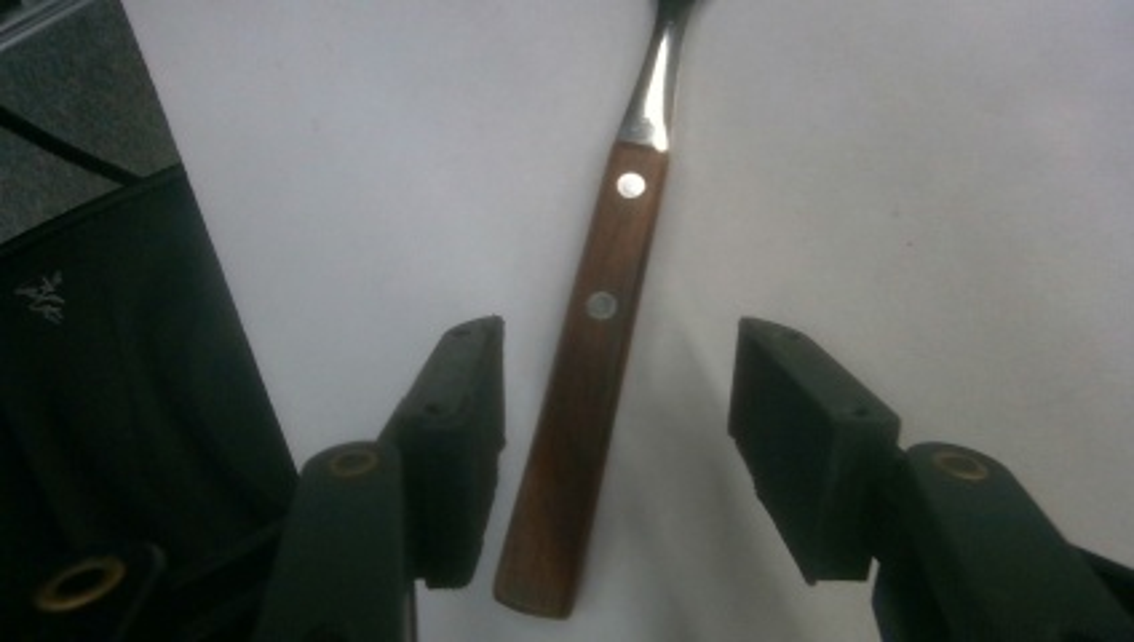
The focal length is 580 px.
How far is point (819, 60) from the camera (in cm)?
13.5
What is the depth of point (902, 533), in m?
0.063
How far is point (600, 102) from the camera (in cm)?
13.9
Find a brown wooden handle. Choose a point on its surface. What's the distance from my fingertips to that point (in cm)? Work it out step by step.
Where the fingertips would meet: at (612, 356), depth ≈ 11.2 cm
Brown wooden handle: at (557, 501), depth ≈ 11.4 cm
Ahead = object depth - fingertip depth = 11.4 - 11.2 = 0.2 cm
Right of the fingertips ≈ -1.1 cm
Down from the fingertips ≈ 2.9 cm
Distance = √(ahead² + right² + down²) = √(0.2² + (-1.1)² + 2.9²) = 3.1 cm
